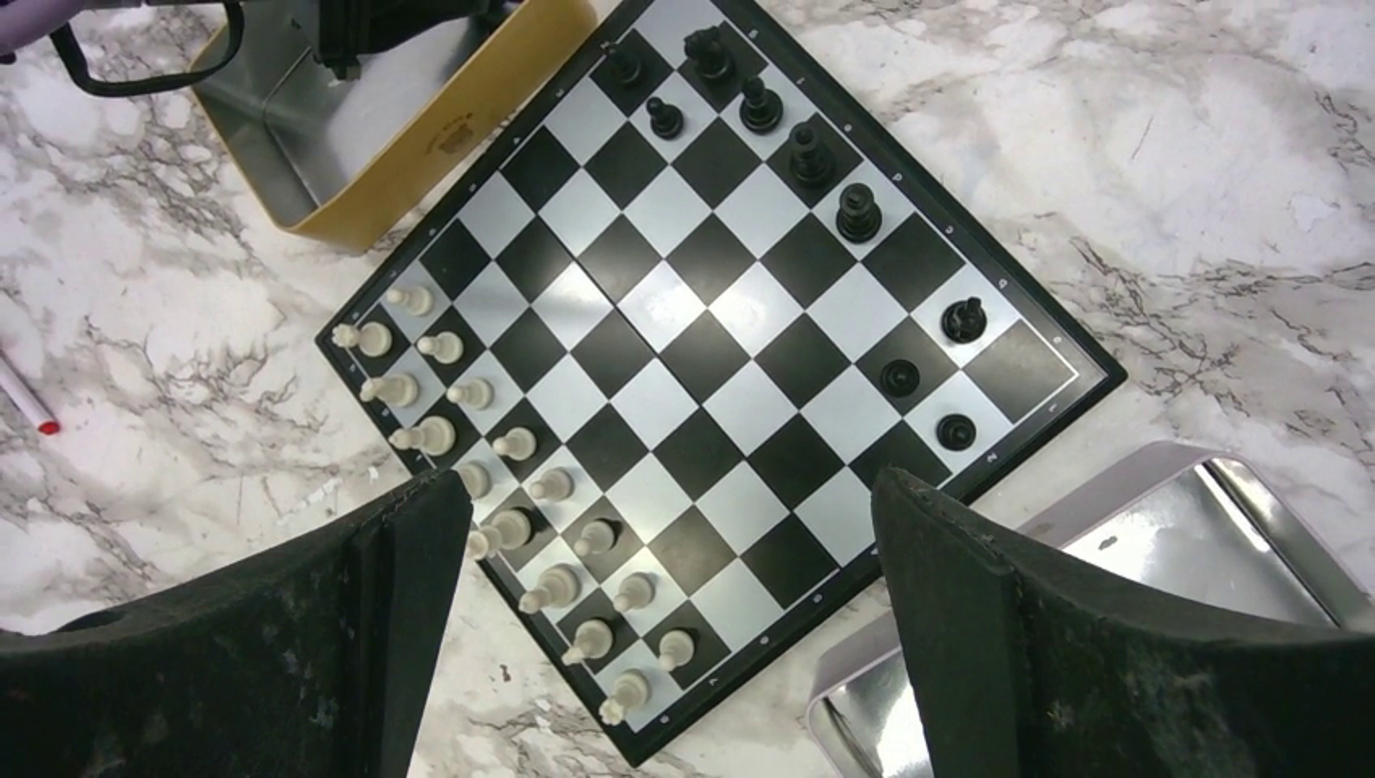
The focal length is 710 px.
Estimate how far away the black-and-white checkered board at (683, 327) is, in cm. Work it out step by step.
True span: about 27.6 cm
Opposite edges: (515, 118), (876, 566)
Span in pixels = sqrt((876 - 515)^2 + (566 - 118)^2) = 575 px
Distance = focal length * true span / span in pixels = 710 * 27.6 / 575 = 34.1 cm
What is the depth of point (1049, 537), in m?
0.274
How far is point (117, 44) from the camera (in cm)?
44.4
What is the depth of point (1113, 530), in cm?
29.4
